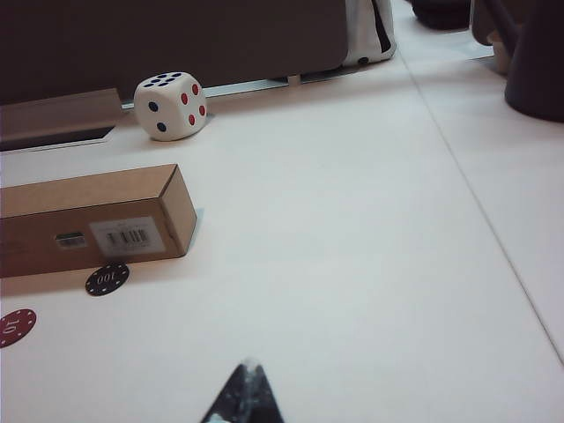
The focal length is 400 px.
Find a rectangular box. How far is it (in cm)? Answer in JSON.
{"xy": [89, 221], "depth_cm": 35.8}
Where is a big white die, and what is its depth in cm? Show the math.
Position in the image: (172, 106)
Edges: (136, 118), (205, 95)
Size in the image = √((205 − 136)² + (118 − 95)²) = 73 px
Actual size ≈ 11.0 cm
Depth = focal length × actual size ÷ size in the image = 400 × 11.0 ÷ 73 = 60.3 cm
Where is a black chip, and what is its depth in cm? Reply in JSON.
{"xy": [108, 278], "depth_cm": 36.7}
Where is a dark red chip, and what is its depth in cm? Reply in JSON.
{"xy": [16, 327], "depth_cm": 33.6}
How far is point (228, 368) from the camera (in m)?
0.272
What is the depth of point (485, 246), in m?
0.327
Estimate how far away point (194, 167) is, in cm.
53.3
